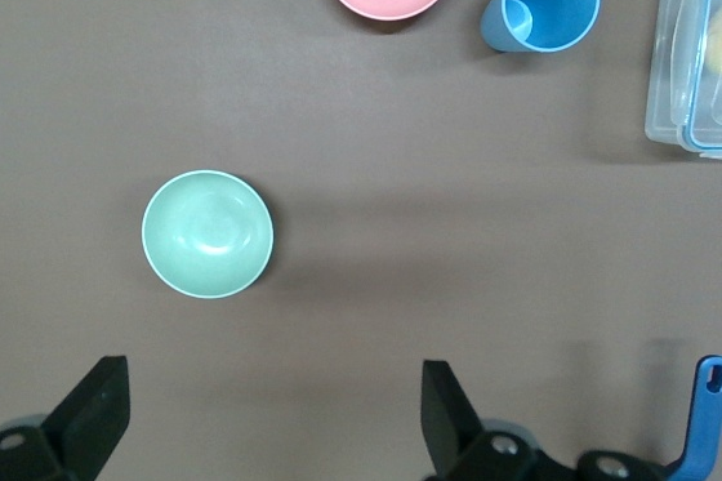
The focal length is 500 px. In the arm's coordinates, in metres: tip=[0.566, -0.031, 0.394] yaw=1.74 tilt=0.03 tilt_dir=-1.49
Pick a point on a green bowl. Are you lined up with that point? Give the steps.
Green bowl: pixel (208, 225)
Where the gripper would land: (311, 202)
Error right in the picture: about -0.115 m
Error up in the picture: about -0.023 m
Picture right, in the arm's axes = (cos(yaw), sin(yaw)) = (cos(1.74), sin(1.74)) = (-0.168, 0.986)
Picture up, in the arm's axes = (-sin(yaw), cos(yaw)) = (-0.986, -0.168)
Move = error right * picture right + error up * picture up = -0.115 * (-0.168, 0.986) + (-0.023) * (-0.986, -0.168) = (0.042, -0.110) m
Goal = tip + move = (0.566, -0.031) + (0.042, -0.110) = (0.608, -0.141) m
Length of the move = sqrt(0.042^2 + (-0.110)^2) = 0.118 m
Lined up (within 0.02 m)? 0.118 >= 0.02, so no
